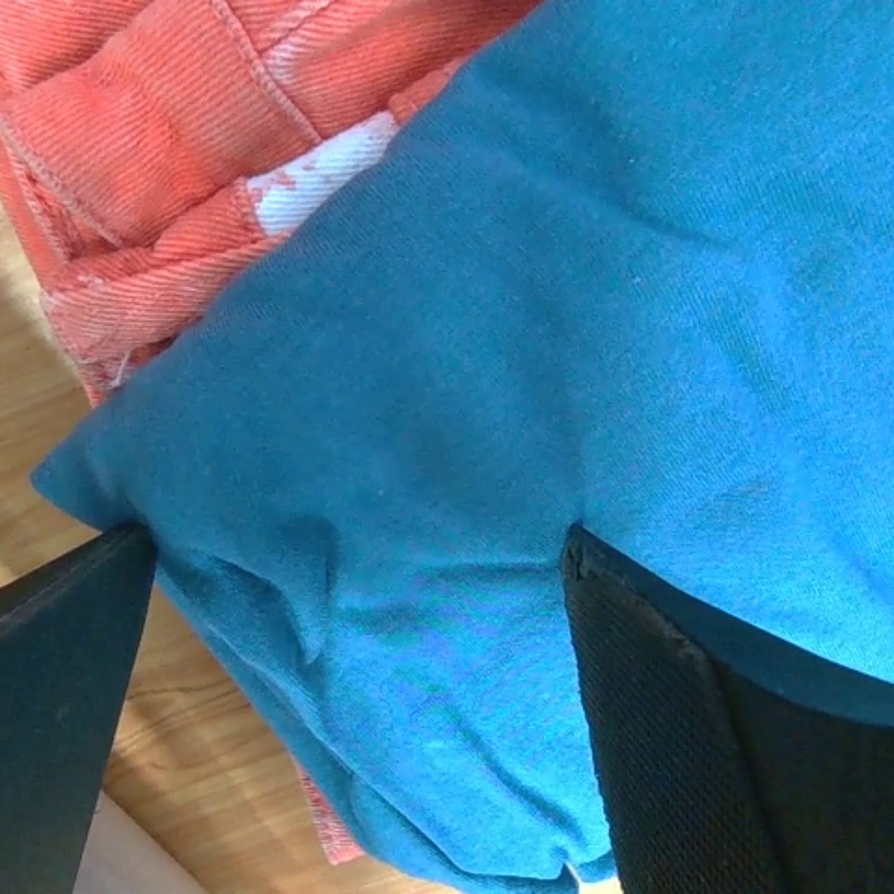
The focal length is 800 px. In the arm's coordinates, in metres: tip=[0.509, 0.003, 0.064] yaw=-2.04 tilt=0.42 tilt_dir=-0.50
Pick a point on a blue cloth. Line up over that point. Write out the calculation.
Blue cloth: pixel (811, 317)
Spot straight below the gripper: (348, 547)
Error right in the picture ≈ 0.073 m
Error up in the picture ≈ 0.046 m
Picture right, in the arm's axes = (cos(yaw), sin(yaw)) = (cos(-2.04), sin(-2.04)) = (-0.452, -0.892)
Picture up, in the arm's axes = (-sin(yaw), cos(yaw)) = (0.892, -0.452)
Move = error right × picture right + error up × picture up = 0.073 × (-0.452, -0.892) + 0.046 × (0.892, -0.452) = (0.008, -0.086) m
Target = tip + move = (0.509, 0.003) + (0.008, -0.086) = (0.517, -0.083) m
Distance to move = √(0.008² + (-0.086)²) = 0.086 m
Lined up to begin with (within 0.02 m)? 0.086 ≥ 0.02, so no
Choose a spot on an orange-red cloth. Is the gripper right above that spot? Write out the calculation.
Orange-red cloth: pixel (159, 131)
Spot straight below the gripper: (348, 547)
Error right in the picture ≈ -0.029 m
Error up in the picture ≈ 0.072 m
Picture right, in the arm's axes = (cos(yaw), sin(yaw)) = (cos(-2.04), sin(-2.04)) = (-0.452, -0.892)
Picture up, in the arm's axes = (-sin(yaw), cos(yaw)) = (0.892, -0.452)
Move = error right × picture right + error up × picture up = -0.029 × (-0.452, -0.892) + 0.072 × (0.892, -0.452) = (0.077, -0.007) m
Target = tip + move = (0.509, 0.003) + (0.077, -0.007) = (0.586, -0.004) m
Distance to move = √(0.077² + (-0.007)²) = 0.077 m
Lined up (within 0.02 m)? 0.077 ≥ 0.02, so no
